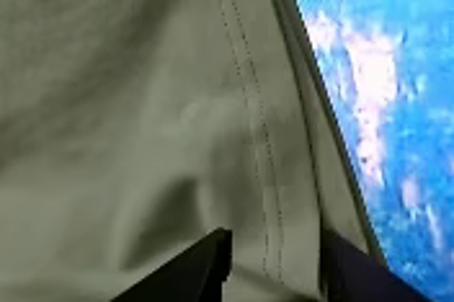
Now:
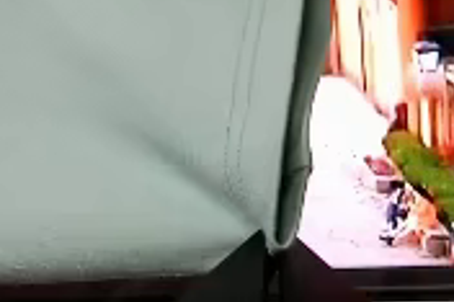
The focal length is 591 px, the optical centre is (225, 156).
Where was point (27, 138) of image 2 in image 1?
out of view
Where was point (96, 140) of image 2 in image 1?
out of view
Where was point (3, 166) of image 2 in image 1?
out of view
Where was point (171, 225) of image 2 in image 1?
out of view
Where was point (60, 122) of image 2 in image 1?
out of view
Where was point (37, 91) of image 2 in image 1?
out of view
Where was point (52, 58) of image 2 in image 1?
out of view
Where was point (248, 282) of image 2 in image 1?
on the gripper
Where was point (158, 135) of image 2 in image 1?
out of view
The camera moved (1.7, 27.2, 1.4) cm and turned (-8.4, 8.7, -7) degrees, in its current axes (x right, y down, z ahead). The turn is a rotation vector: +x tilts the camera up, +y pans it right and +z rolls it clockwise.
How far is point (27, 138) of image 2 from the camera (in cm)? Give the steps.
Match in image 1: out of view, so can't triangulate
Depth ~ 21.1 cm
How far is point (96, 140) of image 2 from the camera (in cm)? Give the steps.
Match in image 1: out of view, so can't triangulate
Depth ~ 20.4 cm
